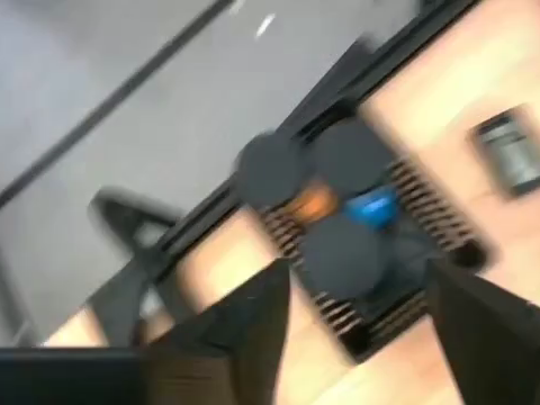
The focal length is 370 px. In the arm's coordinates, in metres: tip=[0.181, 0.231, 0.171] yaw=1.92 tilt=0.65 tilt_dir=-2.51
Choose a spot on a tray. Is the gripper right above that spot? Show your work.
Tray: at (432, 242)
Where the gripper would land: (381, 290)
Error right in the picture ≈ 0.034 m
Error up in the picture ≈ 0.029 m
Picture right, in the arm's axes = (cos(yaw), sin(yaw)) = (cos(1.92), sin(1.92)) = (-0.342, 0.940)
Picture up, in the arm's axes = (-sin(yaw), cos(yaw)) = (-0.940, -0.342)
Move = error right × picture right + error up × picture up = 0.034 × (-0.342, 0.940) + 0.029 × (-0.940, -0.342) = (-0.039, 0.022) m
New position = tip + move = (0.181, 0.231) + (-0.039, 0.022) = (0.142, 0.253) m
Distance to move = √((-0.039)² + 0.022²) = 0.045 m
Lined up (within 0.02 m)? 0.045 ≥ 0.02, so no
